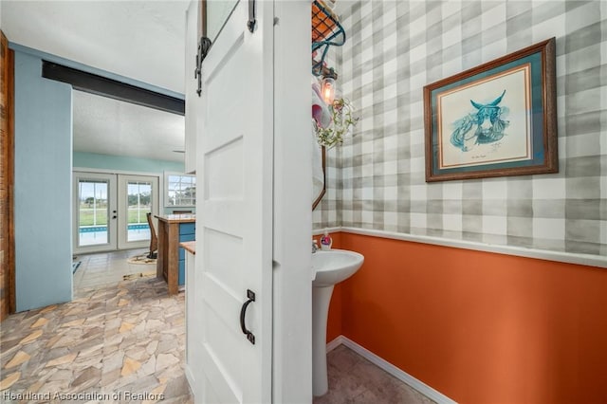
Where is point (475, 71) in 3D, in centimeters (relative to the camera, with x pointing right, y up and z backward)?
(95, 72, -124)

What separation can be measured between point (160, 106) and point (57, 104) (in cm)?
99

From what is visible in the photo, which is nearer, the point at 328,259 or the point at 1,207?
the point at 328,259

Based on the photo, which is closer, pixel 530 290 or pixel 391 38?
pixel 530 290

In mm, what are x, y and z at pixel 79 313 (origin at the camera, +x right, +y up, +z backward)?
(-2367, -1176, -2373)

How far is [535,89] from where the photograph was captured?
42.0 inches

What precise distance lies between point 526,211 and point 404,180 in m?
0.63

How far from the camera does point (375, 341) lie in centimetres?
170

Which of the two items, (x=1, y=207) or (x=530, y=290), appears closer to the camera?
(x=530, y=290)

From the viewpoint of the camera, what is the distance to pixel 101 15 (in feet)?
6.13

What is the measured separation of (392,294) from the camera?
5.28 ft

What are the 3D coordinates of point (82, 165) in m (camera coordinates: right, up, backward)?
(-5.43, 0.90, -5.54)

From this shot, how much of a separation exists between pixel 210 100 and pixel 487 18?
1.51 meters

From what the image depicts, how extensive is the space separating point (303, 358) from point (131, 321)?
2.50 metres

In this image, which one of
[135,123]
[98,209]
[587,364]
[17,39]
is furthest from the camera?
[98,209]

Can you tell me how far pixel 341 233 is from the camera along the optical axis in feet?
6.35

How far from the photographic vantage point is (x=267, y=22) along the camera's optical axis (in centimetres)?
60

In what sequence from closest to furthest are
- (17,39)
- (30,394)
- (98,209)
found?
1. (30,394)
2. (17,39)
3. (98,209)

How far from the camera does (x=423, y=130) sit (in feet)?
4.77

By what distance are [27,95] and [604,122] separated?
4.41 metres

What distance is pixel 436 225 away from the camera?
1412 mm

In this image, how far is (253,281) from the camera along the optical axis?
24.7 inches

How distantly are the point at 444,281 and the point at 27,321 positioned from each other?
3679mm
